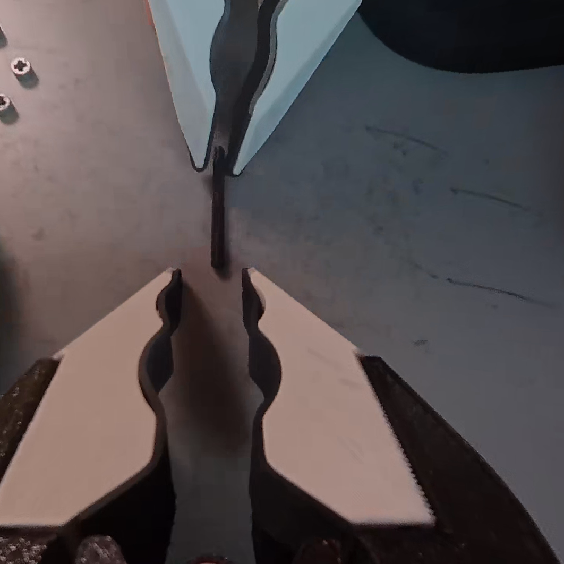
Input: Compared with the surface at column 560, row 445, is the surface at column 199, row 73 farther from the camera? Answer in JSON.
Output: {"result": false}
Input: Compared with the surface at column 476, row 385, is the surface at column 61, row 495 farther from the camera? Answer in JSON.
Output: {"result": false}
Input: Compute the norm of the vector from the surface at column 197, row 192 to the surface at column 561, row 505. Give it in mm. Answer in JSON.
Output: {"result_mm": 170}
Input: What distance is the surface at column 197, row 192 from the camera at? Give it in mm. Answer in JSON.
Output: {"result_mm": 163}
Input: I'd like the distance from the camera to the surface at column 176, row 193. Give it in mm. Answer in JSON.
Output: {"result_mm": 161}
